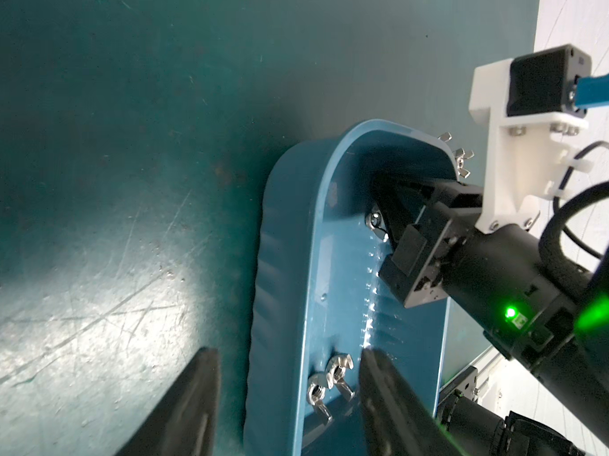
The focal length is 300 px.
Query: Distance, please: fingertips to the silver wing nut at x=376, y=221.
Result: The fingertips are 18.5 cm from the silver wing nut at x=376, y=221.
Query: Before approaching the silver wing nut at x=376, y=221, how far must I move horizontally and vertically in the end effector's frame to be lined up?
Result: To line the gripper up with the silver wing nut at x=376, y=221 in its own frame, it should move 7.3 cm to the right and 4.6 cm down.
